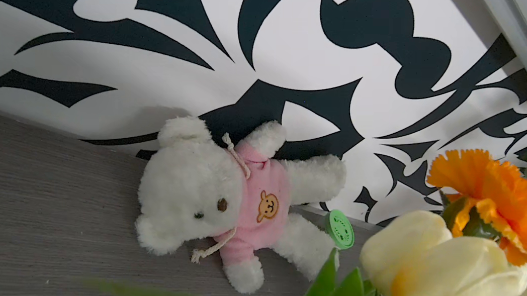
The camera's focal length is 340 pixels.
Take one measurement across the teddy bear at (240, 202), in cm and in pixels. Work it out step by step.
True size: about 18.0 cm
Edge pixels: (220, 255), (273, 121)
Size in pixels = sqrt((273 - 220)^2 + (255 - 121)^2) = 144 px
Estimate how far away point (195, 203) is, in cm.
37.0
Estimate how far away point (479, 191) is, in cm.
17.0
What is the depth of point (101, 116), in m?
0.405
